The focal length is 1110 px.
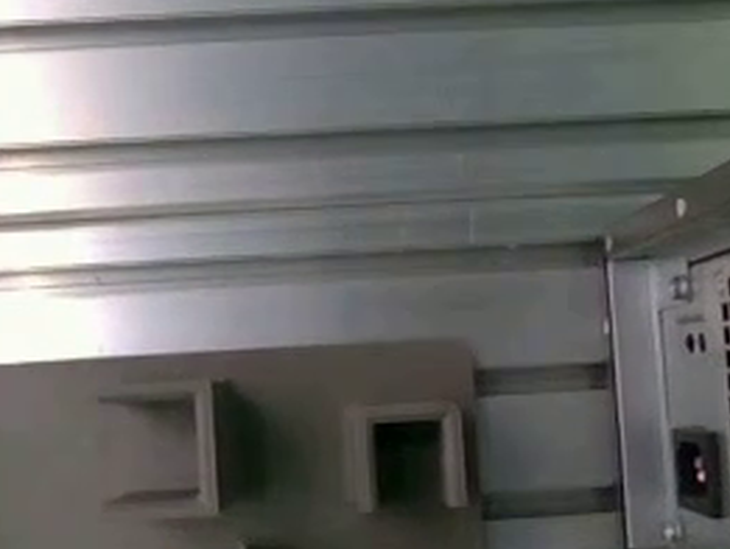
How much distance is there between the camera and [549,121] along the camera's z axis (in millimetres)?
366

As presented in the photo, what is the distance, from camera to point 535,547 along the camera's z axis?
13.83 inches

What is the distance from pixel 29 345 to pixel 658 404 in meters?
0.200

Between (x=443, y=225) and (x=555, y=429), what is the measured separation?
75mm

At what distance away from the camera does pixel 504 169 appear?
1.193 ft

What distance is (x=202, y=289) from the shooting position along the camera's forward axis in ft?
1.168

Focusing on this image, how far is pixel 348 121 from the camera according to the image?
363mm

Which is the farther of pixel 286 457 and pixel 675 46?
pixel 675 46

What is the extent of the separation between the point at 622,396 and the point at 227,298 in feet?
0.424

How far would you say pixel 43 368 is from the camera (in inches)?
13.61

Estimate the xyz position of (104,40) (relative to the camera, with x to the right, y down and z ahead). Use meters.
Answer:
(-0.084, -0.075, 0.364)

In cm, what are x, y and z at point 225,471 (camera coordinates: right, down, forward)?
(-4.1, 5.8, 32.2)

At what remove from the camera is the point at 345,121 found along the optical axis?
0.363m

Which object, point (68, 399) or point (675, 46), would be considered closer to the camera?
point (68, 399)

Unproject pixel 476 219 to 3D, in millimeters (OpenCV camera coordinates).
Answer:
(36, -17, 362)

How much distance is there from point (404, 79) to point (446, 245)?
5.6cm

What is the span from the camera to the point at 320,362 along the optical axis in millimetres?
349

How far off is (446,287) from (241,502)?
0.095m

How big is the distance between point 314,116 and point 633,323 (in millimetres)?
122

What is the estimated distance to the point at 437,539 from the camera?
0.345 metres
